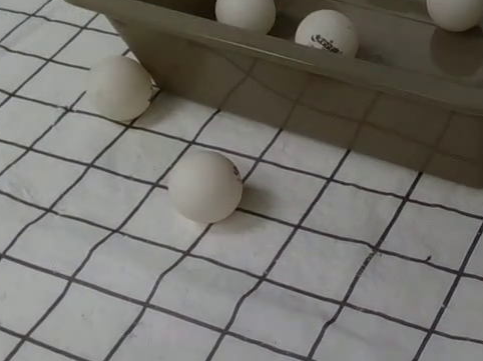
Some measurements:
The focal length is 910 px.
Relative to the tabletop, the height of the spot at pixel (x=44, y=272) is 0.0 inches.
